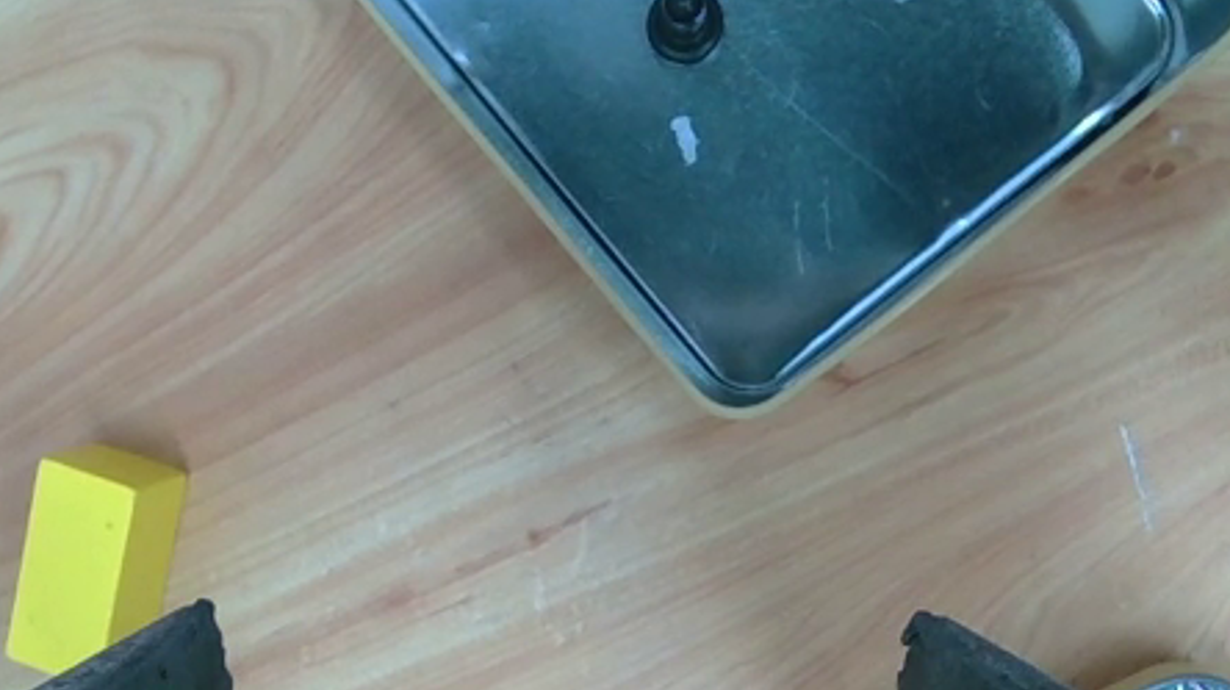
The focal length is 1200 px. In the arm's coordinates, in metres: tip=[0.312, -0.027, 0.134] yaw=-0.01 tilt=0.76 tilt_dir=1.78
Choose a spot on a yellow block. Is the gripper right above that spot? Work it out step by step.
Yellow block: pixel (106, 505)
Going straight down, the gripper lands at: (677, 494)
Gap right in the picture ≈ -0.125 m
Gap up in the picture ≈ -0.003 m
Picture right, in the arm's axes = (cos(yaw), sin(yaw)) = (cos(-0.01), sin(-0.01)) = (1.000, -0.010)
Picture up, in the arm's axes = (-sin(yaw), cos(yaw)) = (0.010, 1.000)
Move = gap right · picture right + gap up · picture up = -0.125 · (1.000, -0.010) + (-0.003) · (0.010, 1.000) = (-0.125, -0.002) m
Target = tip + move = (0.312, -0.027) + (-0.125, -0.002) = (0.187, -0.029) m
Distance to move = √((-0.125)² + (-0.002)²) = 0.125 m
Lined up (within 0.02 m)? 0.125 ≥ 0.02, so no
